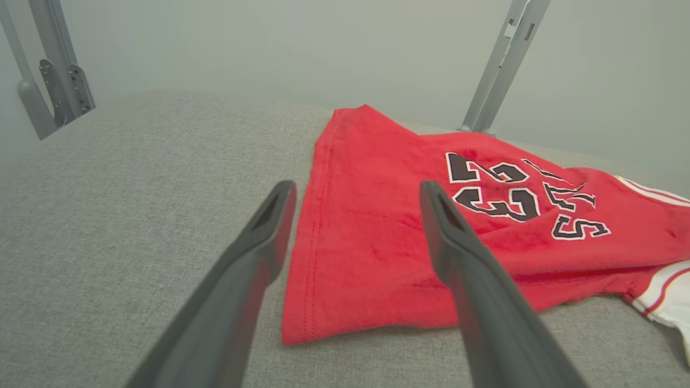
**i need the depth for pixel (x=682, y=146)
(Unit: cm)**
roughly 77.1 centimetres

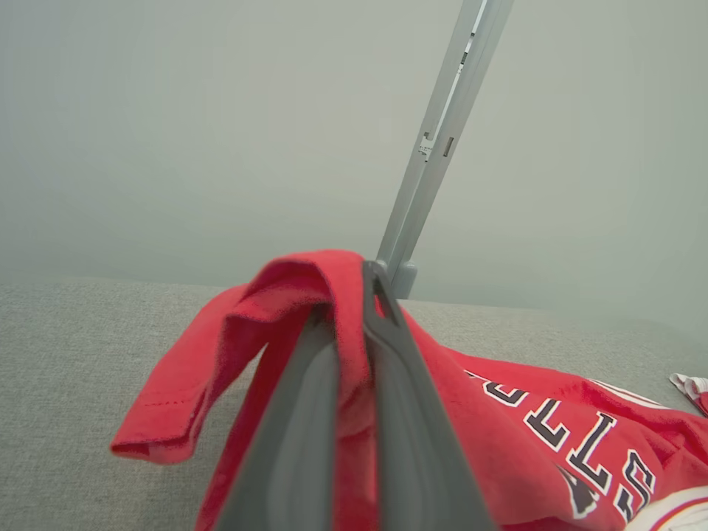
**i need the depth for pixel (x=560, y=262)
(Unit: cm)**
roughly 81.0 centimetres

